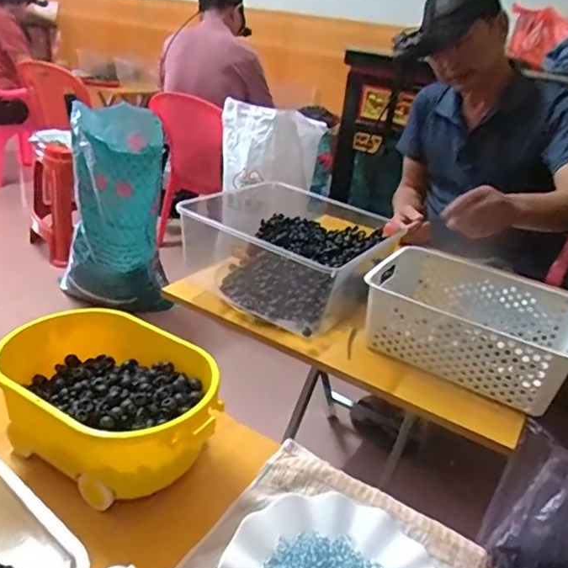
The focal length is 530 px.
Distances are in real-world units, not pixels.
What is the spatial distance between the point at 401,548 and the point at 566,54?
1559 millimetres

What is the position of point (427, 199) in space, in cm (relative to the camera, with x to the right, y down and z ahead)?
(37.0, -22.0, 137.5)

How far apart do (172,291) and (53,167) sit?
1325mm

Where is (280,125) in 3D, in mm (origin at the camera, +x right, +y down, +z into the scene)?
(-9, -427, 1432)

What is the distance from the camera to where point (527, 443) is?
3.150 ft

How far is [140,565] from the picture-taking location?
542 mm

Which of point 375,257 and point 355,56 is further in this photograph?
point 355,56

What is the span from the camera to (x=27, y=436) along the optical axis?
0.528 m

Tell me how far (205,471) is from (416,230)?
32.18 inches

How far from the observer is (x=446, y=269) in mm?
909

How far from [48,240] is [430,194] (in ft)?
4.632

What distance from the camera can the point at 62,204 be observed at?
6.316 ft

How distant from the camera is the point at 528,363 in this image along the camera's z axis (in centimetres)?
69.6

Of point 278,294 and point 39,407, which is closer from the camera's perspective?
point 39,407

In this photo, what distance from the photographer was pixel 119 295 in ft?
5.498

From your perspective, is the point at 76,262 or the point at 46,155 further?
the point at 46,155

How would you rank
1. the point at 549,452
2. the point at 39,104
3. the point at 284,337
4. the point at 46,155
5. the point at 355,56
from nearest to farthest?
the point at 284,337 < the point at 549,452 < the point at 355,56 < the point at 46,155 < the point at 39,104

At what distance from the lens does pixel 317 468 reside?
566 mm

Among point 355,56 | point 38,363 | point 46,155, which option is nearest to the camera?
point 38,363

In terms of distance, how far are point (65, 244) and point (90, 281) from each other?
0.387 metres

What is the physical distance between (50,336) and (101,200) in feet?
3.206

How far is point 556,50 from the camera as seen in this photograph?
155.6 cm

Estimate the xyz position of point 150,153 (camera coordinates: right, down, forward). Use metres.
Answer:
(-0.371, -0.362, 1.474)
